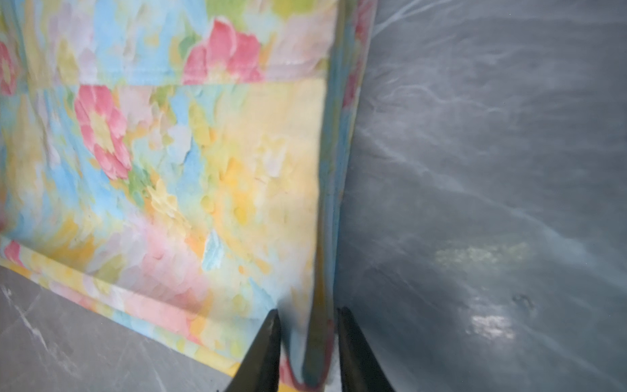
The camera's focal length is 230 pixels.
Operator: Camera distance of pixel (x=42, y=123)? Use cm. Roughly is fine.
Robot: 15 cm
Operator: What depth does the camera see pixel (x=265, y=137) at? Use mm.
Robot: 85 mm
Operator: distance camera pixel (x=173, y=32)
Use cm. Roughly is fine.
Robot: 9 cm
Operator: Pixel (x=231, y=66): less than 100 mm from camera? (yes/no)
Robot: yes
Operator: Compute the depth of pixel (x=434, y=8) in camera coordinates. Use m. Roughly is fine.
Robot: 0.09 m
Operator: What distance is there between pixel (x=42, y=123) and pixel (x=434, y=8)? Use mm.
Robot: 242 mm
